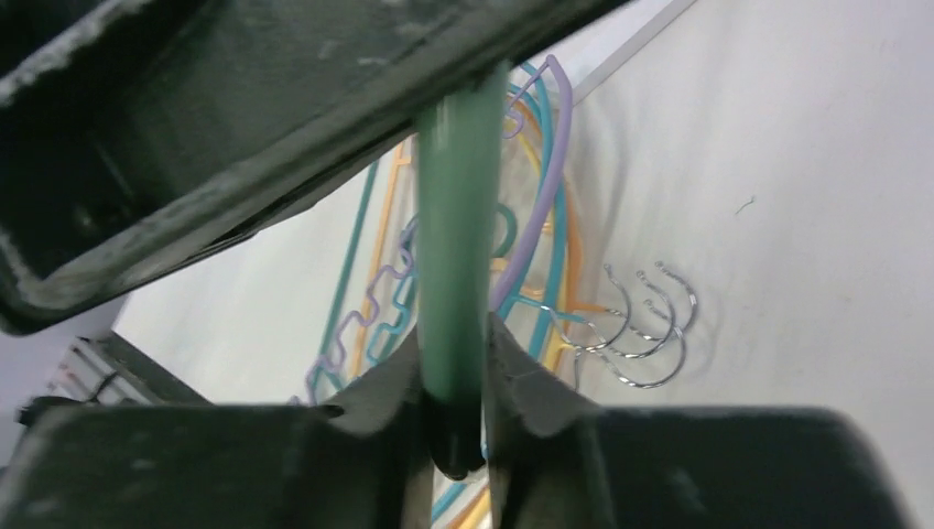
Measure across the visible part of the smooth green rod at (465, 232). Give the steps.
Real size ≈ 1.2 cm
Endpoints: (418, 229), (493, 235)
Apparent size = √((493 − 418)² + (235 − 229)²) = 75 px
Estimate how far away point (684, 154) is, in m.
0.354
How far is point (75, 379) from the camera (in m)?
0.676
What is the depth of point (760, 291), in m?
0.297
